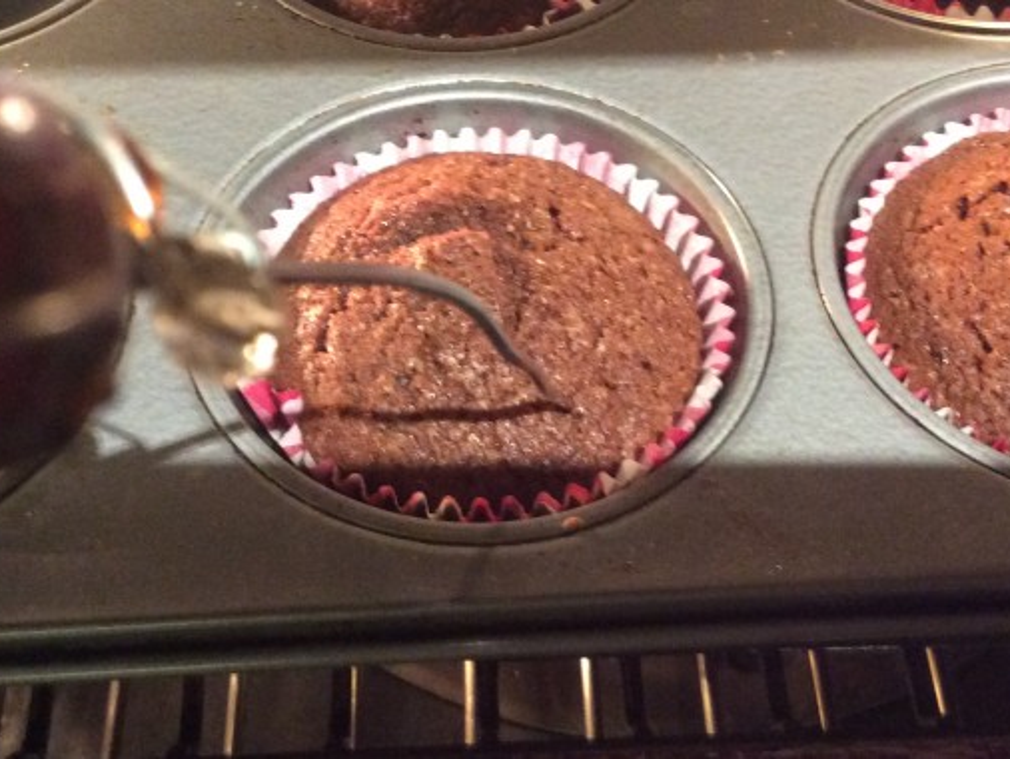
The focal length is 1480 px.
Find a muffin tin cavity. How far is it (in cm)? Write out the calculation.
Position in the image: (535, 118)
Edges: (228, 194), (771, 318)
Apparent span = √((771 − 228)² + (318 − 194)²) = 557 px
Physical span ≈ 7.2 cm
Depth = focal length × physical span ÷ apparent span = 1480 × 7.2 ÷ 557 = 19.1 cm
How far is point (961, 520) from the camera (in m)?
0.17
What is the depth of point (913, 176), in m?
0.20
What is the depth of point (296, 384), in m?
0.18
